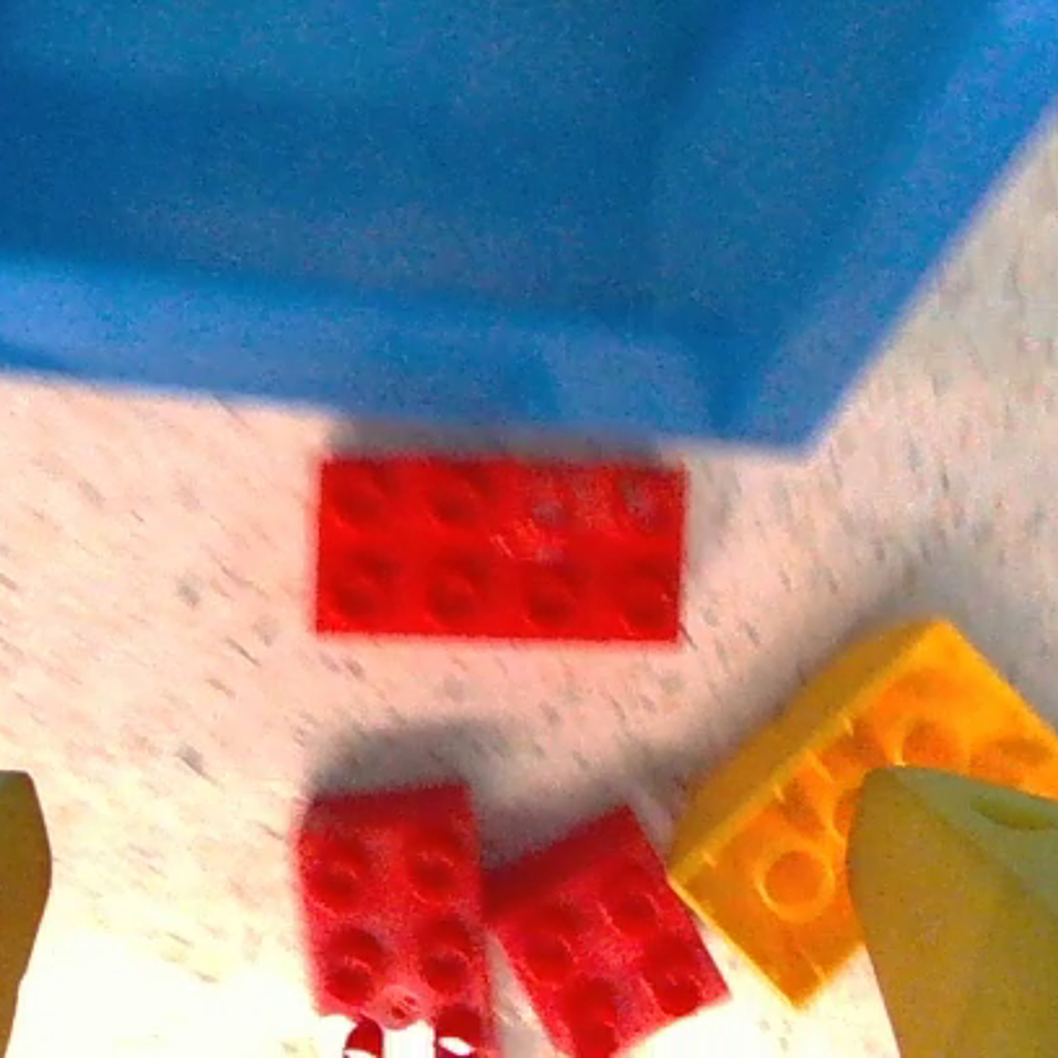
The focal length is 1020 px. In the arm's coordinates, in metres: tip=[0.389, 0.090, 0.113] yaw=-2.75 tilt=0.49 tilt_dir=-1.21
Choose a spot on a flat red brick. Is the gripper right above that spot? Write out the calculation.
Flat red brick: pixel (499, 548)
Spot straight below the gripper: (436, 649)
Gap right in the picture ≈ 0.010 m
Gap up in the picture ≈ 0.020 m
Picture right, in the arm's axes = (cos(yaw), sin(yaw)) = (cos(-2.75), sin(-2.75)) = (-0.924, -0.382)
Picture up, in the arm's axes = (-sin(yaw), cos(yaw)) = (0.382, -0.924)
Move = gap right × picture right + gap up × picture up = 0.010 × (-0.924, -0.382) + 0.020 × (0.382, -0.924) = (-0.002, -0.022) m
Target = tip + move = (0.389, 0.090) + (-0.002, -0.022) = (0.387, 0.068) m
Distance to move = √((-0.002)² + (-0.022)²) = 0.022 m
Lined up (within 0.02 m)? 0.022 ≥ 0.02, so no
